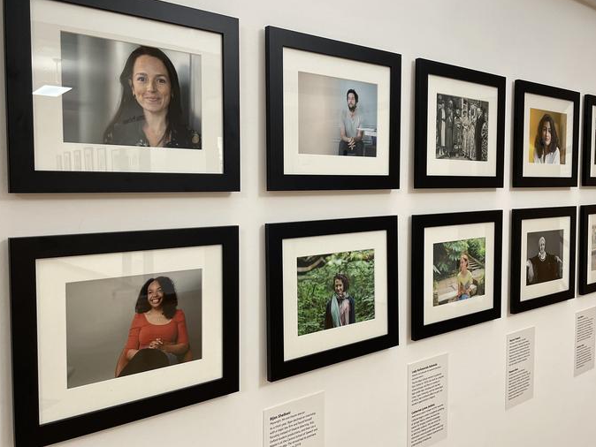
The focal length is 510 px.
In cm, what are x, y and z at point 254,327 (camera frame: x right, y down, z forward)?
(-9, 20, 99)

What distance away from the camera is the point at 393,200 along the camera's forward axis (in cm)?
120

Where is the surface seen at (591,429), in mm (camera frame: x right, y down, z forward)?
(1104, 777, 1910)

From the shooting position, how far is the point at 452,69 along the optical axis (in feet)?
4.17

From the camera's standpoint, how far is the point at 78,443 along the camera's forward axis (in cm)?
80

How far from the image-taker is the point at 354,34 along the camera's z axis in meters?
1.10

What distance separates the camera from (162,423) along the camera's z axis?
0.88 meters

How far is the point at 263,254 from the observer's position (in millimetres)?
987

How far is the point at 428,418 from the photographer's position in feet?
4.30

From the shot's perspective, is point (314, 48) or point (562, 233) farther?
point (562, 233)

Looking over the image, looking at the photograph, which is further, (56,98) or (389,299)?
(389,299)

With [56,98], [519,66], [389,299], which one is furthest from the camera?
[519,66]

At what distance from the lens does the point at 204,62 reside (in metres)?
0.87

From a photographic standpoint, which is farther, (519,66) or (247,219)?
(519,66)

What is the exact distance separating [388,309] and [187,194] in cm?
56

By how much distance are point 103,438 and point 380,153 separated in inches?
30.7

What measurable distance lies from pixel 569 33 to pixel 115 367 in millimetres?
1686

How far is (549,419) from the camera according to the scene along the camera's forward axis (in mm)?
1720

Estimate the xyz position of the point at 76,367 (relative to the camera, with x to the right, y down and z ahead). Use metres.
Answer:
(-0.34, 0.22, 0.78)

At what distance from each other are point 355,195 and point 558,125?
35.7 inches

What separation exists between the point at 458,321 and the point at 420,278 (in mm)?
203

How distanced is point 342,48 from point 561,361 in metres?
1.37

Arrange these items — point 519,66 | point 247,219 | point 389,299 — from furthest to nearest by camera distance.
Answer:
point 519,66
point 389,299
point 247,219
